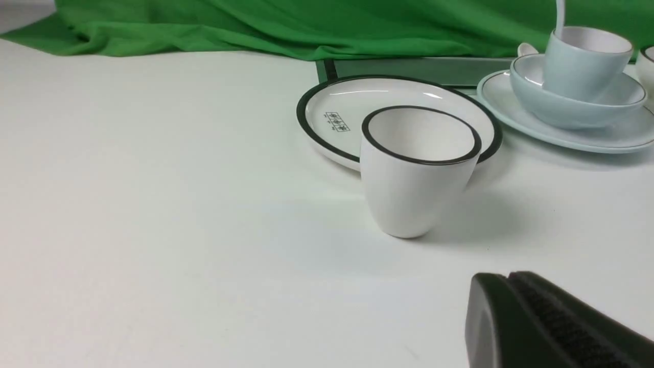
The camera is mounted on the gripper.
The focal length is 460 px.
Q1. How wide is the black-rimmed cup located at column 421, row 144, for grasping purposes?
A1. The width across the black-rimmed cup located at column 421, row 144 works out to 2.7in.

